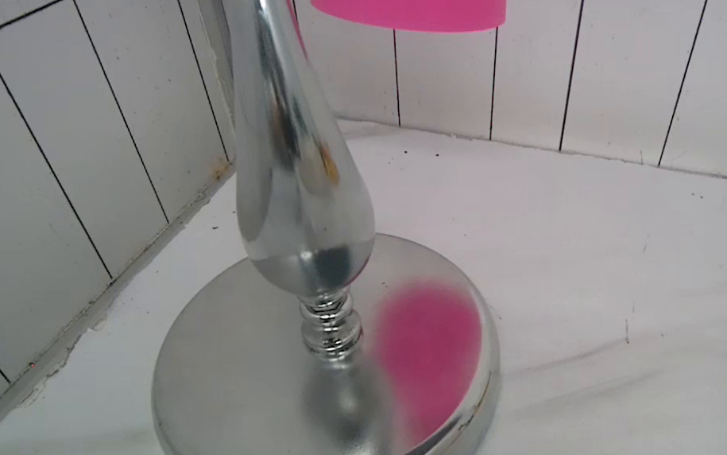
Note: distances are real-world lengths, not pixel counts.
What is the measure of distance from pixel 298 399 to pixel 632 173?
278mm

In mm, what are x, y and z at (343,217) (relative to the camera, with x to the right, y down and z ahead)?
(-5, -2, 179)

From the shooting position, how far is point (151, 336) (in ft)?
0.919

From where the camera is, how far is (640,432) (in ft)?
0.673

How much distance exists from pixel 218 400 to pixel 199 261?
0.368 ft

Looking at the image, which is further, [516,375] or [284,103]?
[516,375]

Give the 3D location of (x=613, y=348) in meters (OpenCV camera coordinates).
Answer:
(0.123, 0.055, 0.240)

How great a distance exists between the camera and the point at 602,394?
0.728 ft

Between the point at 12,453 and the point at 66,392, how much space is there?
29 millimetres

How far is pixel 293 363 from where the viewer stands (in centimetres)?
23.3

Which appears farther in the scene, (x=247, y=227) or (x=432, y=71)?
(x=432, y=71)

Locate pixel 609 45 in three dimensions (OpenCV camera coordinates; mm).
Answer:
(158, -108, 333)

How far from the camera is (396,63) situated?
394 millimetres

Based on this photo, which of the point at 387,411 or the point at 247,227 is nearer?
the point at 247,227

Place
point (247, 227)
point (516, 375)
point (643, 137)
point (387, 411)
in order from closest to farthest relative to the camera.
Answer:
point (247, 227) < point (387, 411) < point (516, 375) < point (643, 137)

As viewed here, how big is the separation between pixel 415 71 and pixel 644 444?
0.277 meters

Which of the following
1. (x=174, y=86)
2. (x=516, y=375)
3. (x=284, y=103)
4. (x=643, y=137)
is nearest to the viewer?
(x=284, y=103)

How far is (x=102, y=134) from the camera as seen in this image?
1.204 feet

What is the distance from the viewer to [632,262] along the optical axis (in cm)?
28.7

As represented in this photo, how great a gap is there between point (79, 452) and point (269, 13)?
183 mm

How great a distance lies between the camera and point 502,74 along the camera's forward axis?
1.205ft

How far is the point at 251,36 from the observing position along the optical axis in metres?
0.153

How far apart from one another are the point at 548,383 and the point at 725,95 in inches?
9.06
